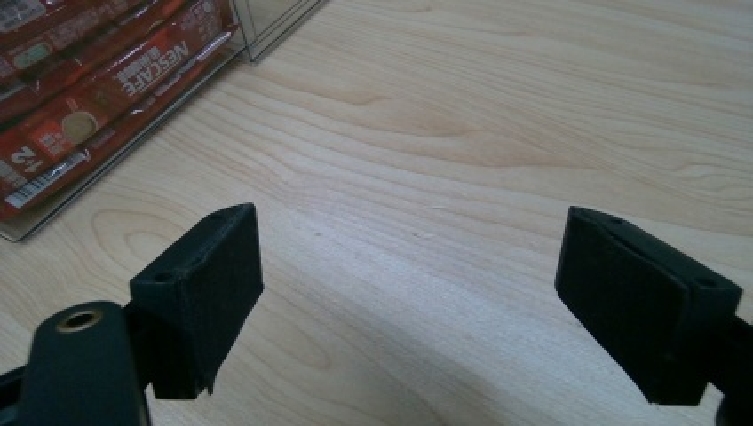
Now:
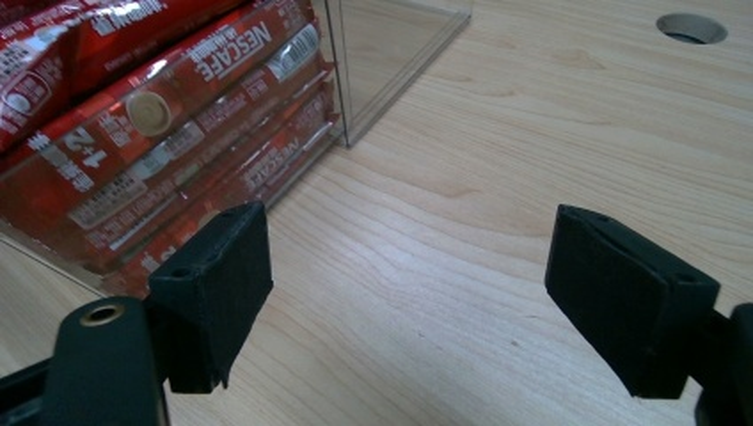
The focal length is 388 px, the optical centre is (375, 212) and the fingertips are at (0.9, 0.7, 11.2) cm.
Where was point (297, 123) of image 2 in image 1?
[182, 22]
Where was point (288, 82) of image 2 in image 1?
out of view
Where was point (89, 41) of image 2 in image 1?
out of view
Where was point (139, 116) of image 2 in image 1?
out of view
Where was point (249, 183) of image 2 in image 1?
[127, 86]
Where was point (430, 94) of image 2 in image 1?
[344, 13]
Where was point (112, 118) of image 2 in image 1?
out of view
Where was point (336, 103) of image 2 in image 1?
[233, 12]
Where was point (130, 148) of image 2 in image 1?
out of view
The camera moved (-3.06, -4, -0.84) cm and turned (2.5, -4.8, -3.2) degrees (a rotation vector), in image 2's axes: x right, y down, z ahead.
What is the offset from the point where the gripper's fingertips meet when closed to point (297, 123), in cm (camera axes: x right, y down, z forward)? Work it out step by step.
In image 1: (182, 22)
Lens distortion: small
With the camera's turn undone = (182, 22) rotated by (-2.5, 4.8, 3.2) degrees = (234, 40)
Parallax in y = 40 − 123 = -83 px
Pixels from centre = 40 − 212 = -172 px
Depth = (focal length × move down − pixels from centre × move ahead) / parallax = (388 × (-4) − (-172) × (-0.84)) / (-83) = (-1552 − 144.48) / (-83) = -1696.48 / (-83) = 20.4 cm
Right of the camera = (x − centre x) × depth / focal length = (297 − 375) × 20.4 / 388 = -4.1 cm
Down from the camera = (y − centre y) × depth / focal length = (123 − 212) × 20.4 / 388 = -4.7 cm
Offset = (right, down, depth) − fingertips = (-4.1, -4.7, 20.4) − (0.9, 0.7, 11.2) = (-5.0, -5.4, 9.2) cm
Between the fingers? no
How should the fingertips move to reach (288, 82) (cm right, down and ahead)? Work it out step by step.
In image 1: out of view, so can't triangulate
Depth ≈ 18.4 cm
Right of the camera = (x − centre x) × depth / focal length = (288 − 375) × 18.4 / 388 = -4.1 cm
Down from the camera = (y − centre y) × depth / focal length = (82 − 212) × 18.4 / 388 = -6.2 cm
Offset = (right, down, depth) − fingertips = (-4.1, -6.2, 18.4) − (0.9, 0.7, 11.2) = (-5.0, -6.9, 7.2) cm
Between the fingers? no
